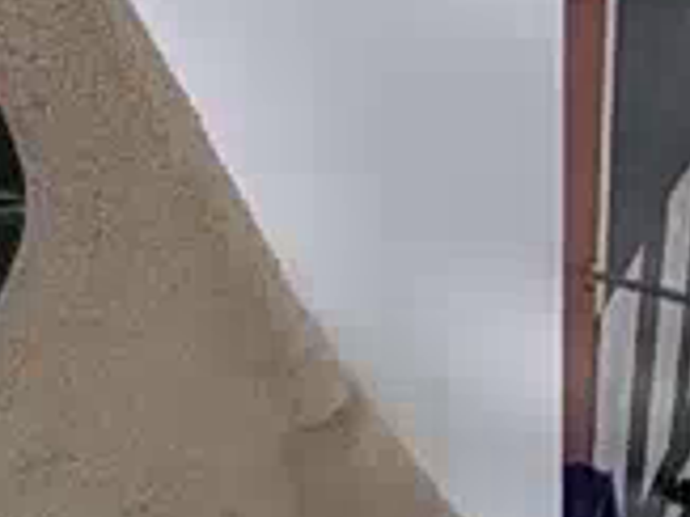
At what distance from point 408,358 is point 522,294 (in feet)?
0.457

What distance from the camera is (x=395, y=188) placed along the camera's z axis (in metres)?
0.387

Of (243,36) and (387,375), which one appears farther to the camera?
(387,375)

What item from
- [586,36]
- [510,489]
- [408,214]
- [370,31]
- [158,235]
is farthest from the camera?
[586,36]

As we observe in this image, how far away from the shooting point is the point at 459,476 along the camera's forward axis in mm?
533

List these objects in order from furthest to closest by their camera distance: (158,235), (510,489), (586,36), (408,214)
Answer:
(586,36), (510,489), (408,214), (158,235)

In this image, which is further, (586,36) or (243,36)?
(586,36)

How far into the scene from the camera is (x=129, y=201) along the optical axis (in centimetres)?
24.2

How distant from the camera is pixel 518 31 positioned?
45.7 centimetres

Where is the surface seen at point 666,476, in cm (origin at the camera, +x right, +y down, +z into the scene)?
(212.8, 143.7, 618.1)

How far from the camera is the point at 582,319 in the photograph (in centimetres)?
370.6

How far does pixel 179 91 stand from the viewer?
24.9 cm

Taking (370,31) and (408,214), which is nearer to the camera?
(370,31)

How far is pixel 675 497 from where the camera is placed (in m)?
6.656

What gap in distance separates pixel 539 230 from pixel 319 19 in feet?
0.916

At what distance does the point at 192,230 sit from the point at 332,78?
9.7 centimetres

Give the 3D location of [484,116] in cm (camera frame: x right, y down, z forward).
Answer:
(6.8, -6.9, 44.4)

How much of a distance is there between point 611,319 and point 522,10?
381.0 cm

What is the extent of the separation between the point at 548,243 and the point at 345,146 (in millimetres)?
262

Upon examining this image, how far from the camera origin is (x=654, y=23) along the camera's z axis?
3.680m

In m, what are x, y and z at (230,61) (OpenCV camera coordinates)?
(-0.035, -0.060, 0.277)

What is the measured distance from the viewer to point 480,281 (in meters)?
0.491

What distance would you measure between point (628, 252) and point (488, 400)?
3.761 m
